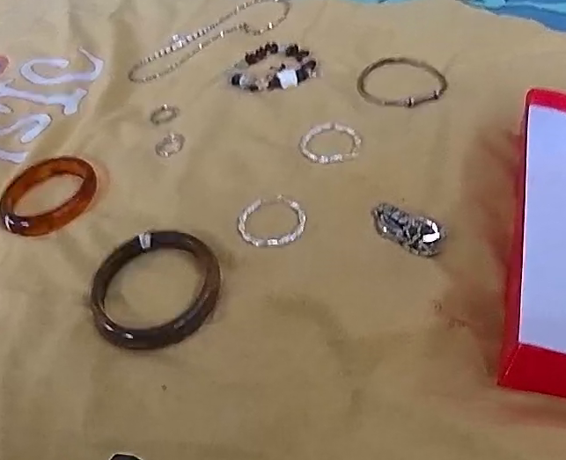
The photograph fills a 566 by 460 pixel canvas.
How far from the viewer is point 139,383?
0.828 ft

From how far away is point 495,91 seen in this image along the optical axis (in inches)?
15.47

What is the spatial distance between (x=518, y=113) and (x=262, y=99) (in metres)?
0.194

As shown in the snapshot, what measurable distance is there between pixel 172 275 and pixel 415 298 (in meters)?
0.133

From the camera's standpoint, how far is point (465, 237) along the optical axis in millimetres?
293

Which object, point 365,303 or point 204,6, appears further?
point 204,6

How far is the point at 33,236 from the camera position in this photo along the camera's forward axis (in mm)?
334

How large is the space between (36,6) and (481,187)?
63.7 centimetres

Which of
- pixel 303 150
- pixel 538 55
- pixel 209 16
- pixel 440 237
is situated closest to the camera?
pixel 440 237

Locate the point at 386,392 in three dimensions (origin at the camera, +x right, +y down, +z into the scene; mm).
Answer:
(46, 74, 235)

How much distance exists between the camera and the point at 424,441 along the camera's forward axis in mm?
216

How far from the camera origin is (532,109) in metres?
0.330

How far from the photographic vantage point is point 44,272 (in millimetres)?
311

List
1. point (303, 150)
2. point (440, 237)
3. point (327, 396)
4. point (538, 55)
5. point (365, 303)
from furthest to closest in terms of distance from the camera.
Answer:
1. point (538, 55)
2. point (303, 150)
3. point (440, 237)
4. point (365, 303)
5. point (327, 396)

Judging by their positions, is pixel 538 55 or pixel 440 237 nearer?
pixel 440 237

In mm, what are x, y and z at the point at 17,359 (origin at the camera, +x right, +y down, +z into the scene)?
(-149, 64, 268)

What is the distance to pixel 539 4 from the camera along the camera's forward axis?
0.497m

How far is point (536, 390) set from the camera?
21.9 centimetres

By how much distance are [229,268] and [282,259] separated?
0.097ft

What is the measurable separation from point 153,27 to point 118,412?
418 millimetres

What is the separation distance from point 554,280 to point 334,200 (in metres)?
0.138

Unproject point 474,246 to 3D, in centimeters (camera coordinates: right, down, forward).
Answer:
(10.6, 0.8, 28.8)

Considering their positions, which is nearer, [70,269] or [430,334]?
[430,334]
